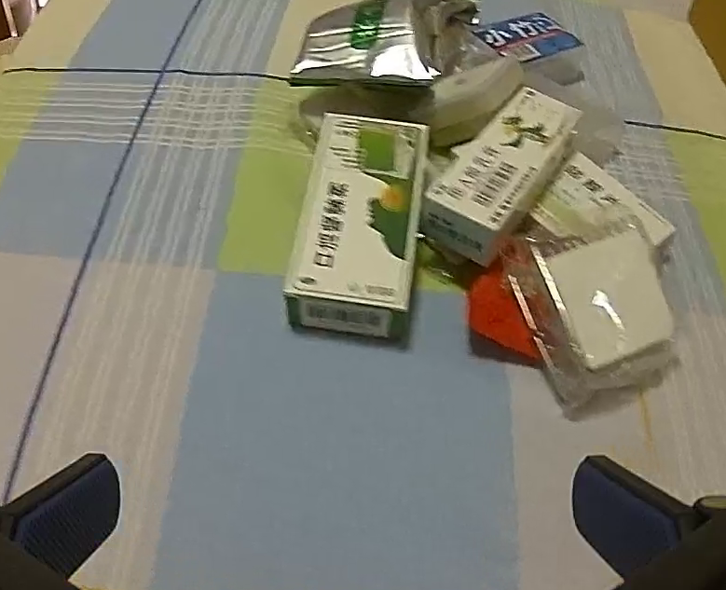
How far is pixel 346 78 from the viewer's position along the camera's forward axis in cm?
40.1

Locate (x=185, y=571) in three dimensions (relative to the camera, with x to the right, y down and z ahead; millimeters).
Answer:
(-74, 116, 271)

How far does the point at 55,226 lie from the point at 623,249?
309 millimetres

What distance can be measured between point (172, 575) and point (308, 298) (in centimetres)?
13.8

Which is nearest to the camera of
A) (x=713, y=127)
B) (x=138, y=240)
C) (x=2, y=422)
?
(x=2, y=422)

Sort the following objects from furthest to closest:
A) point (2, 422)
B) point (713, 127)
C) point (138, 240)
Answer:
point (713, 127)
point (138, 240)
point (2, 422)

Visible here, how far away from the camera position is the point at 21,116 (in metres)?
0.43

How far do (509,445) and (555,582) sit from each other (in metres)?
0.07

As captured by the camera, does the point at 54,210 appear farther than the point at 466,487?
Yes

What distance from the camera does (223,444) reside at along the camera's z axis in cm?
30.9

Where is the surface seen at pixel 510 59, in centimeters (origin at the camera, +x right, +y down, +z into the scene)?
(9.3, -14.8, 41.8)

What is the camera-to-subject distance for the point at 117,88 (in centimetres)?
45.5

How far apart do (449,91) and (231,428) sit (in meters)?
0.24

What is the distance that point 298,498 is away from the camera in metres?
0.30

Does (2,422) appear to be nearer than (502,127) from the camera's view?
Yes

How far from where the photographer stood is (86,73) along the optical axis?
0.46 metres

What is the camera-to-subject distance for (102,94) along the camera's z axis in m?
0.45

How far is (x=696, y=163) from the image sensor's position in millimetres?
464

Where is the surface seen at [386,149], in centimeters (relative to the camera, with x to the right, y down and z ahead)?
(1.2, -7.6, 36.3)

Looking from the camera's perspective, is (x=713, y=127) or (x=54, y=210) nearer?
(x=54, y=210)

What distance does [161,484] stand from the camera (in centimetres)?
29.4

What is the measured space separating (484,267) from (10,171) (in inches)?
11.67

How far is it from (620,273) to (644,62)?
300 millimetres
